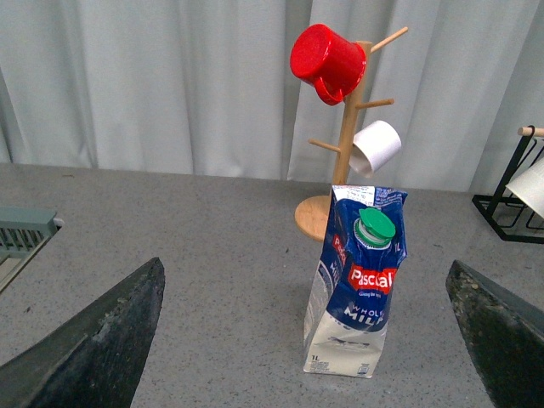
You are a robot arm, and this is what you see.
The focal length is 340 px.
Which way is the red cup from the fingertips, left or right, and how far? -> right by 5.6 centimetres
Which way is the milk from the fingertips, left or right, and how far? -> right by 5.6 centimetres
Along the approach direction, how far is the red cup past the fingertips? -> around 34.3 centimetres
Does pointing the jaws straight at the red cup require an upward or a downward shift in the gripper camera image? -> up
